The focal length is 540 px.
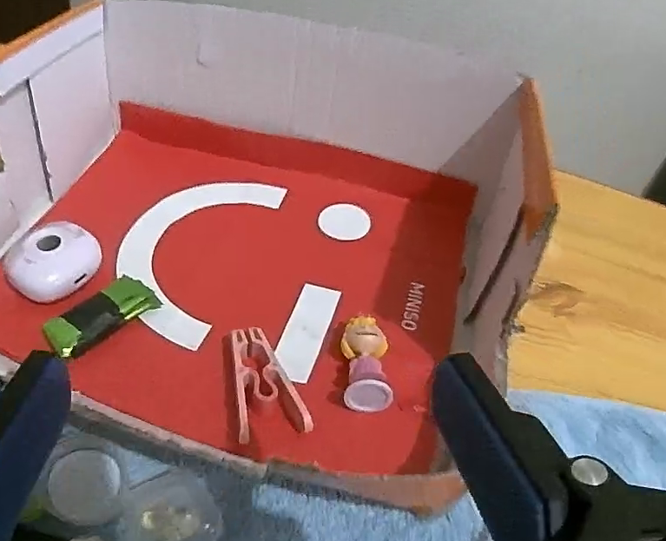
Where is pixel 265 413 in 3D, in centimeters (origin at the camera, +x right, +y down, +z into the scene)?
(-2.8, 6.3, 23.0)

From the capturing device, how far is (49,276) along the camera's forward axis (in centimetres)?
24.2

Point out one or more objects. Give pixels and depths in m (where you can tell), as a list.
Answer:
- lilac round case (53,262): 0.245 m
- cardboard box (305,52): 0.303 m
- green-black snack bar (100,325): 0.237 m
- pink clip (265,387): 0.231 m
- clear cup (82,483)

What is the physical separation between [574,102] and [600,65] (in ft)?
0.392

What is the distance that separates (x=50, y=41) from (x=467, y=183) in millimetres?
268

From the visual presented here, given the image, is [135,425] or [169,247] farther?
[169,247]

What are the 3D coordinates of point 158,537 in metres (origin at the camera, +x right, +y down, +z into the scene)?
(-0.066, 0.111, 0.191)

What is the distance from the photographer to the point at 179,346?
9.92 inches

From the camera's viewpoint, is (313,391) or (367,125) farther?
(367,125)

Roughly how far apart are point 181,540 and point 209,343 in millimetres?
99

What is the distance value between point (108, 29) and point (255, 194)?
151 mm

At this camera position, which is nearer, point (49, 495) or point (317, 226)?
point (49, 495)

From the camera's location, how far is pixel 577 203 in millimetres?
392

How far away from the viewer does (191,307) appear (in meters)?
0.272

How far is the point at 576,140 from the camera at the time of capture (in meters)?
1.260

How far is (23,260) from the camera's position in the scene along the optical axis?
241 mm

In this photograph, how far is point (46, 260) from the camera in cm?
24.4

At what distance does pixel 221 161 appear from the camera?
0.356m
